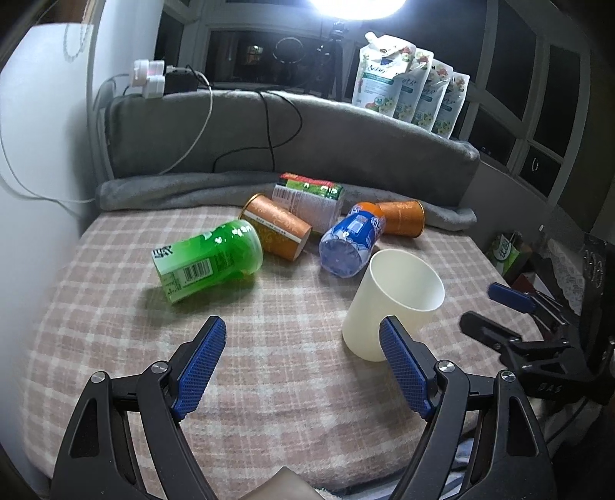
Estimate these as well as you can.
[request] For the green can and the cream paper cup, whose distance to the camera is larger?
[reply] the green can
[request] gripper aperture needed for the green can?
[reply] 5.7cm
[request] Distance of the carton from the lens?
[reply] 32.8cm
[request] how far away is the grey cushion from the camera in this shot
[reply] 39.9cm
